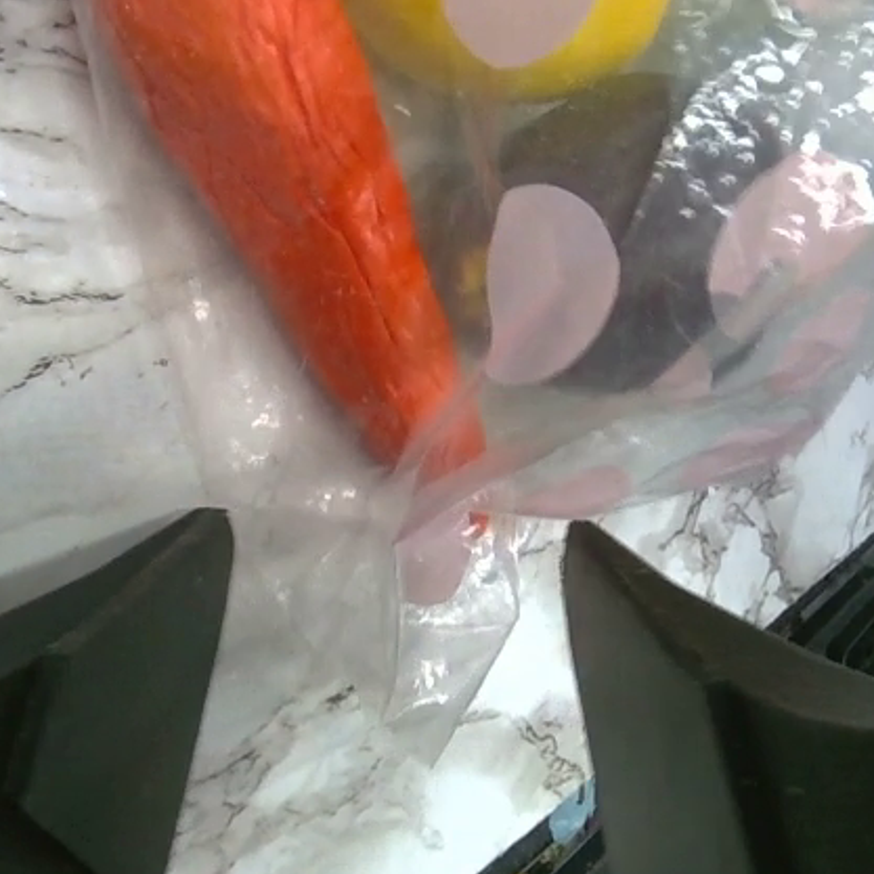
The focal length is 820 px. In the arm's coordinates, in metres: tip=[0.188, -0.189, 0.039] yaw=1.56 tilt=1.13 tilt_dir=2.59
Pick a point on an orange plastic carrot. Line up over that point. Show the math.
Orange plastic carrot: at (235, 45)
Spot straight below the gripper: (289, 530)
Offset right in the image ~ -0.036 m
Offset up in the image ~ 0.077 m
Image right, in the arm's axes = (cos(yaw), sin(yaw)) = (cos(1.56), sin(1.56)) = (0.011, 1.000)
Image up, in the arm's axes = (-sin(yaw), cos(yaw)) = (-1.000, 0.011)
Move = offset right * image right + offset up * image up = -0.036 * (0.011, 1.000) + 0.077 * (-1.000, 0.011) = (-0.077, -0.035) m
New position = tip + move = (0.188, -0.189) + (-0.077, -0.035) = (0.111, -0.224) m
Distance to move = sqrt((-0.077)**2 + (-0.035)**2) = 0.085 m
Lined up before moving (within 0.02 m)? 0.085 >= 0.02, so no
